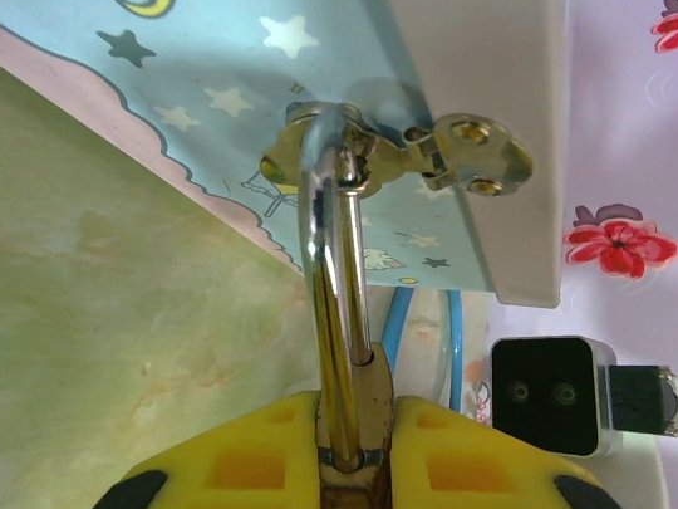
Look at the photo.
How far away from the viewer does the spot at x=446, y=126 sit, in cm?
6.4 centimeters.

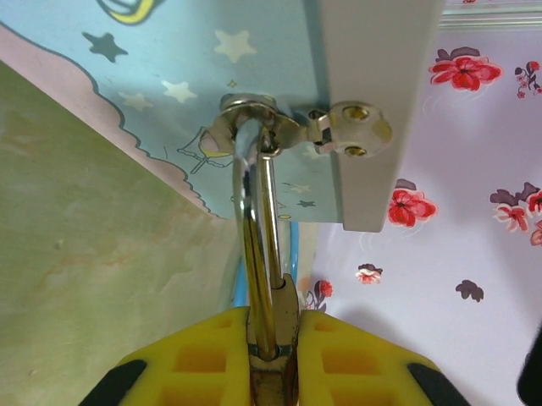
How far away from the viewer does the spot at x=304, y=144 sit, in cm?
7.8 centimeters.

